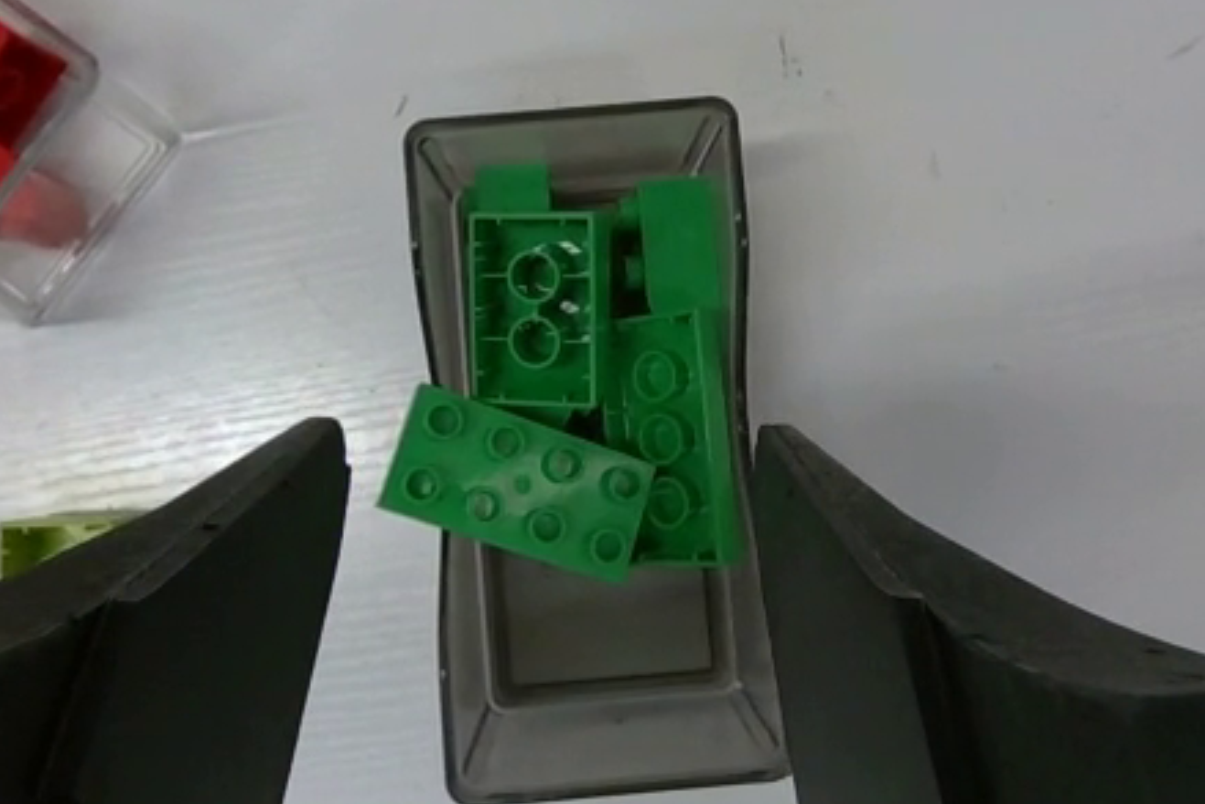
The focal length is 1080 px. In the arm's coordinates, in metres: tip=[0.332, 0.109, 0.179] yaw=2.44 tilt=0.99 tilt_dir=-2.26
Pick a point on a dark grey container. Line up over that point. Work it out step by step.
Dark grey container: at (583, 687)
Where the gripper would land: (580, 444)
Error right in the picture ≈ -0.002 m
Error up in the picture ≈ -0.069 m
Picture right, in the arm's axes = (cos(yaw), sin(yaw)) = (cos(2.44), sin(2.44)) = (-0.764, 0.645)
Picture up, in the arm's axes = (-sin(yaw), cos(yaw)) = (-0.645, -0.764)
Move = error right × picture right + error up × picture up = -0.002 × (-0.764, 0.645) + (-0.069) × (-0.645, -0.764) = (0.046, 0.051) m
New position = tip + move = (0.332, 0.109) + (0.046, 0.051) = (0.378, 0.160) m
Distance to move = √(0.046² + 0.051²) = 0.069 m
Lined up already (within 0.02 m)? 0.069 ≥ 0.02, so no
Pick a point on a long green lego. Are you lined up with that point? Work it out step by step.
Long green lego: at (481, 470)
Where the gripper would land: (580, 444)
Error right in the picture ≈ -0.023 m
Error up in the picture ≈ -0.007 m
Picture right, in the arm's axes = (cos(yaw), sin(yaw)) = (cos(2.44), sin(2.44)) = (-0.764, 0.645)
Picture up, in the arm's axes = (-sin(yaw), cos(yaw)) = (-0.645, -0.764)
Move = error right × picture right + error up × picture up = -0.023 × (-0.764, 0.645) + (-0.007) × (-0.645, -0.764) = (0.022, -0.009) m
New position = tip + move = (0.332, 0.109) + (0.022, -0.009) = (0.354, 0.100) m
Distance to move = √(0.022² + (-0.009)²) = 0.024 m
Lined up (within 0.02 m)? 0.024 ≥ 0.02, so no
